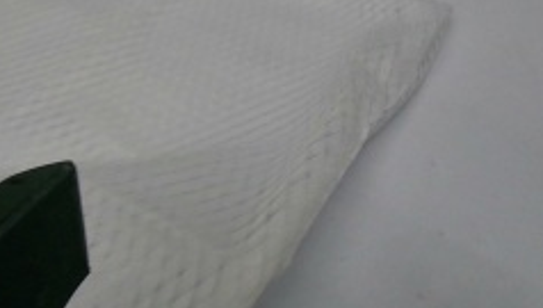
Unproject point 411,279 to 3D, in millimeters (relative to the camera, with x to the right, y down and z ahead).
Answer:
(45, 41, 159)

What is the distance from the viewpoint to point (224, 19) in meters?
0.251

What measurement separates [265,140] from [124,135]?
0.057 meters

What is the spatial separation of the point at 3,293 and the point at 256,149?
0.133m

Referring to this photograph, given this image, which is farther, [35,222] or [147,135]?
[147,135]

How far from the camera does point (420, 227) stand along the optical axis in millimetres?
172

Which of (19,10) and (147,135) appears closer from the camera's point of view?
(147,135)

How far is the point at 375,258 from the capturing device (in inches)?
6.46

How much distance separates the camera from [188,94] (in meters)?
0.215

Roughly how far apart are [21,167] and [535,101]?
21.2 centimetres

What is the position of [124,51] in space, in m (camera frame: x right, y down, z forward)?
(-0.069, -0.048, 0.234)

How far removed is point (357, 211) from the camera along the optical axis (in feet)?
0.580

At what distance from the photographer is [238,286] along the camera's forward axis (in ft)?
0.515

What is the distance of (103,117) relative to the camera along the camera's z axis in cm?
20.6

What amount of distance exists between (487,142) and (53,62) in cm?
19.2

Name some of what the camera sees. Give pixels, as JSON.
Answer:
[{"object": "mesh bag", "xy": [76, 78]}]

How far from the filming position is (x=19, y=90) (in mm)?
216

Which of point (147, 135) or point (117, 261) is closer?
point (117, 261)
